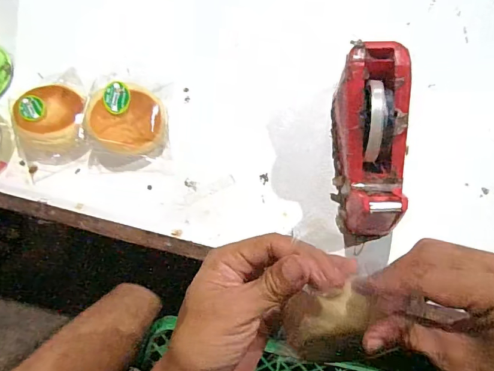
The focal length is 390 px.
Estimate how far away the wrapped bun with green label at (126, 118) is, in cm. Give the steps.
Edge pixels: (84, 120), (167, 120)
Actual size ≈ 10.6 cm
Size in the image = 167 − 84 = 83 px
Depth = focal length × actual size / size in the image = 390 × 10.6 / 83 = 49.8 cm
